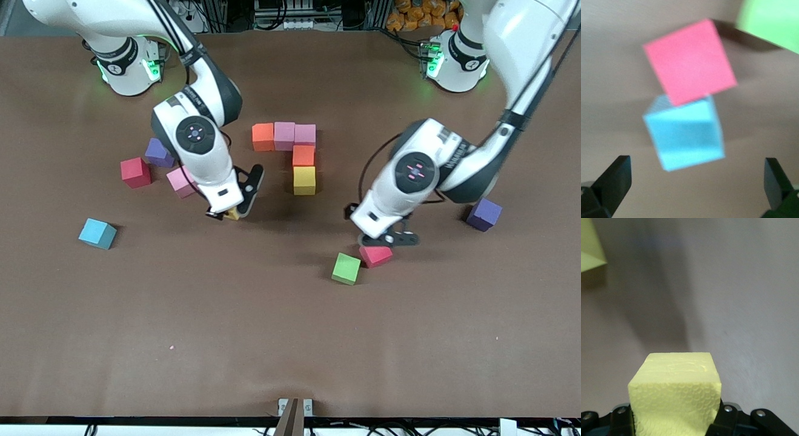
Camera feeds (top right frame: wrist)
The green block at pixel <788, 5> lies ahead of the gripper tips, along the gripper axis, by 2.8 centimetres.
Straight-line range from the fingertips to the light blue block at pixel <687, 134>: 5.2 centimetres.
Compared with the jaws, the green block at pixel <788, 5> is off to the right.
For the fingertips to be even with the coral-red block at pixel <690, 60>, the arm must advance 3.5 centimetres.
